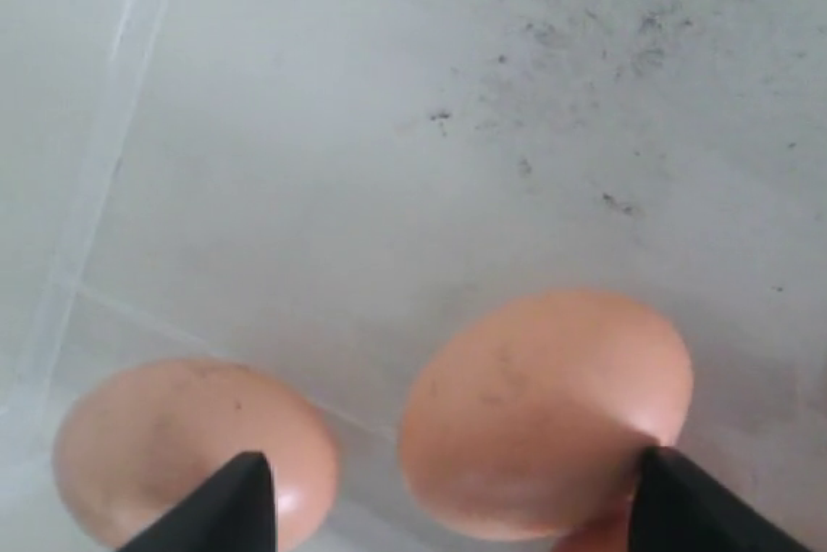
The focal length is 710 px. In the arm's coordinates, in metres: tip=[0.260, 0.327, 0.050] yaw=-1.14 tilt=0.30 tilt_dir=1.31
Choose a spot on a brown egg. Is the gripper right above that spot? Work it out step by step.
Brown egg: pixel (139, 442)
Spot straight below the gripper: (462, 489)
Error right in the picture: about -0.061 m
Error up in the picture: about 0.003 m
Picture right, in the arm's axes = (cos(yaw), sin(yaw)) = (cos(-1.14), sin(-1.14)) = (0.418, -0.909)
Picture up, in the arm's axes = (-sin(yaw), cos(yaw)) = (0.909, 0.418)
Move = error right * picture right + error up * picture up = -0.061 * (0.418, -0.909) + 0.003 * (0.909, 0.418) = (-0.023, 0.057) m
Target = tip + move = (0.260, 0.327) + (-0.023, 0.057) = (0.237, 0.384) m
Distance to move = sqrt((-0.023)^2 + 0.057^2) = 0.061 m
Lined up (within 0.02 m)? 0.061 >= 0.02, so no
